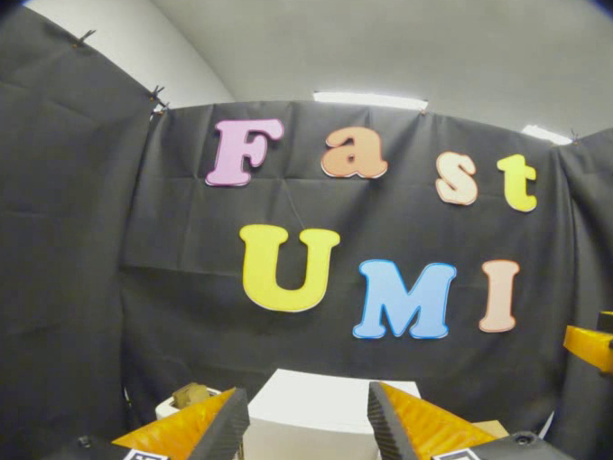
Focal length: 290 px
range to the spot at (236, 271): 102.2cm
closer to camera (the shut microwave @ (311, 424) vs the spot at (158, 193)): The shut microwave @ (311, 424)
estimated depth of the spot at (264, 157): 115.4cm
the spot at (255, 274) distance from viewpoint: 102.5cm
